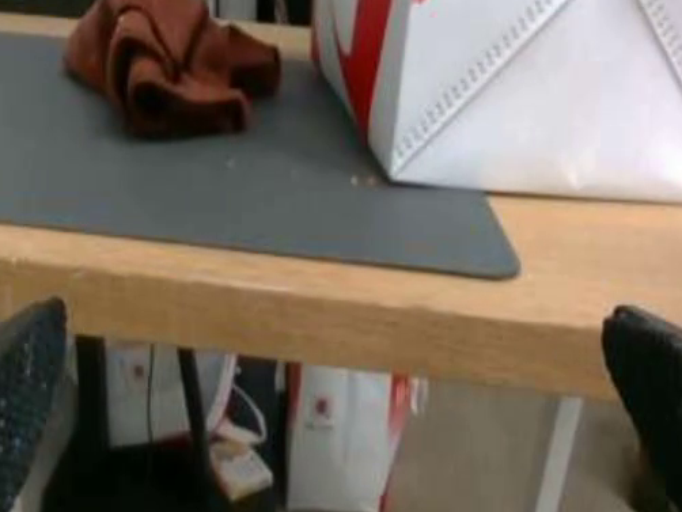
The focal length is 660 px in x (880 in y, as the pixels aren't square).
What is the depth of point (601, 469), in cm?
151.0
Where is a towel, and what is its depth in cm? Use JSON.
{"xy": [181, 74], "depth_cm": 37.0}
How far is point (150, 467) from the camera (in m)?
1.284
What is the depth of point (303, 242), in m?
0.256
